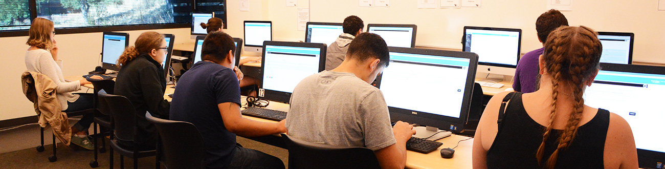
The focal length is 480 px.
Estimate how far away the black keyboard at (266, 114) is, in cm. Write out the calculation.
Opposite edges: (242, 109), (286, 117)
Physical span: about 24.2 cm
Span in pixels = sqrt((286 - 242)^2 + (117 - 109)^2) = 45 px
Depth = focal length * physical span / span in pixels = 480 * 24.2 / 45 = 258.1 cm
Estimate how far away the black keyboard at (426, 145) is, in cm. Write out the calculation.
Opposite edges: (406, 142), (437, 148)
Physical span: about 13.0 cm
Span in pixels = sqrt((437 - 406)^2 + (148 - 142)^2) = 32 px
Depth = focal length * physical span / span in pixels = 480 * 13.0 / 32 = 195.0 cm
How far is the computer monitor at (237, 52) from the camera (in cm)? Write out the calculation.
Opposite edges: (237, 37), (238, 66)
Physical span: about 18.8 cm
Span in pixels = sqrt((238 - 237)^2 + (66 - 37)^2) = 29 px
Depth = focal length * physical span / span in pixels = 480 * 18.8 / 29 = 311.2 cm
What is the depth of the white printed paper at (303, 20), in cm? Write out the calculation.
Opposite edges: (302, 7), (302, 30)
Physical span: about 26.9 cm
Span in pixels = 30 - 7 = 23 px
Depth = focal length * physical span / span in pixels = 480 * 26.9 / 23 = 561.4 cm
